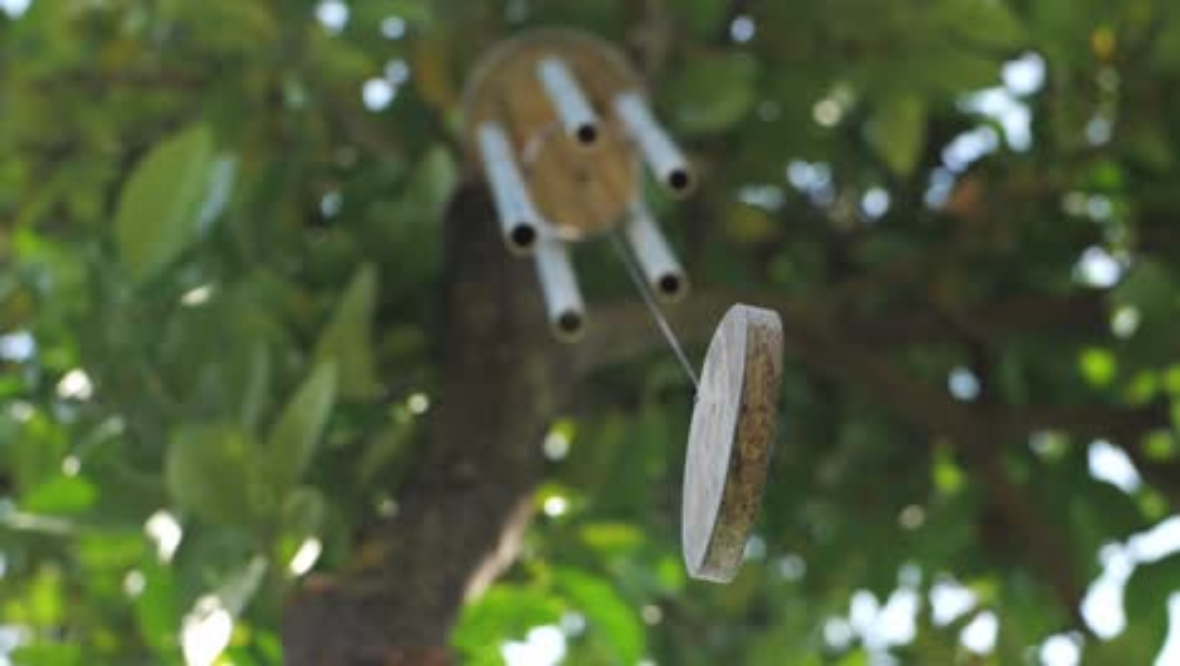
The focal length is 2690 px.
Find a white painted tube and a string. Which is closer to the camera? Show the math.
White painted tube: pixel (508, 190), depth ~ 111.1 cm
String: pixel (651, 306), depth ~ 95.0 cm
Compare the depths: 95.0 < 111.1
Closer to the camera: string
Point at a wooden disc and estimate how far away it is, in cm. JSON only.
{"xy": [729, 442], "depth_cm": 75.9}
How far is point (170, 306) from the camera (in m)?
1.261
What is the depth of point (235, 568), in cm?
116.2
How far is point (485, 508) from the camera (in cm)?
126.6
